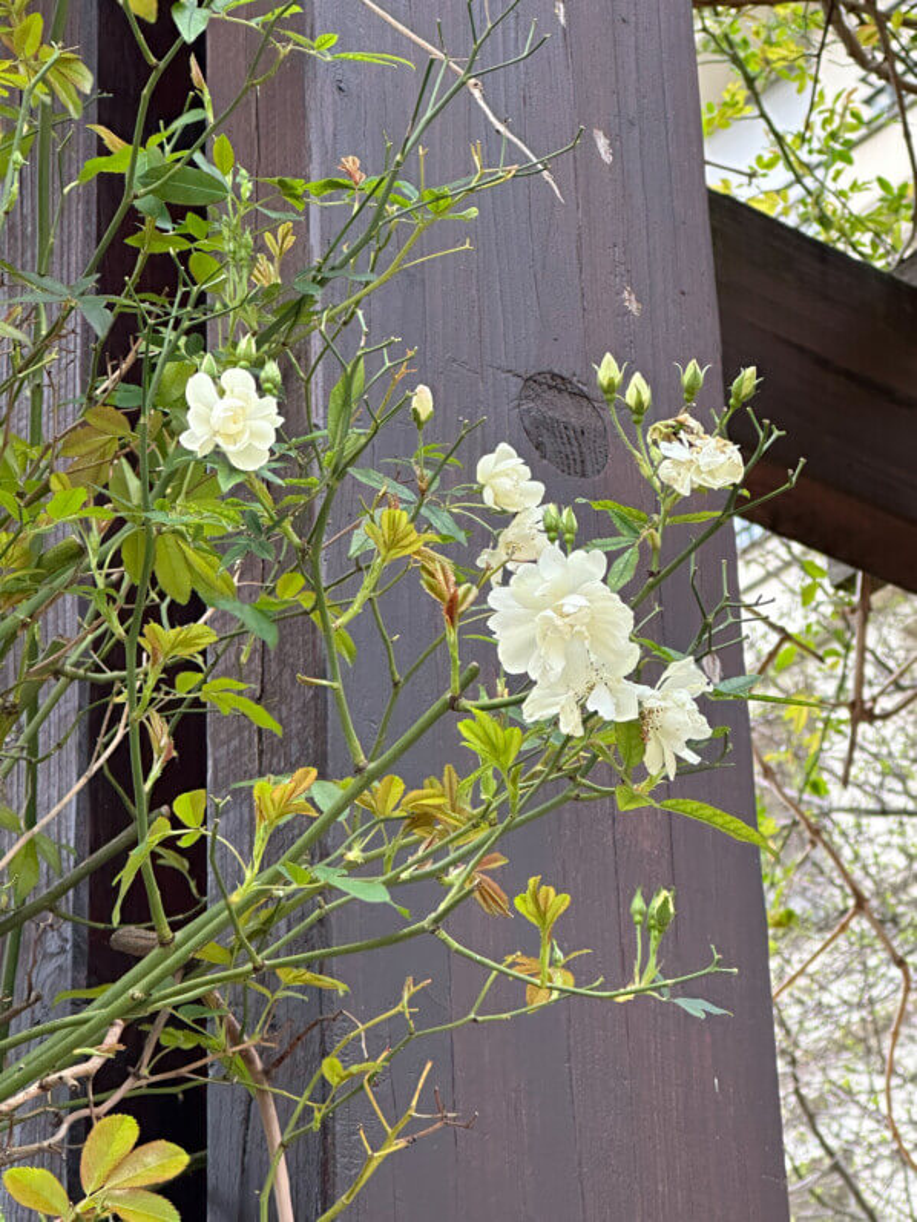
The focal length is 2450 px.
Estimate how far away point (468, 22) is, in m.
1.083
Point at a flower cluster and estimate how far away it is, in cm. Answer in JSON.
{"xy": [566, 638], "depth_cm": 70.8}
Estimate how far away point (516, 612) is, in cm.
71.4
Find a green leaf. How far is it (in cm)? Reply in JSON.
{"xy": [716, 821], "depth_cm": 74.6}
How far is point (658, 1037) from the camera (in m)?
0.965
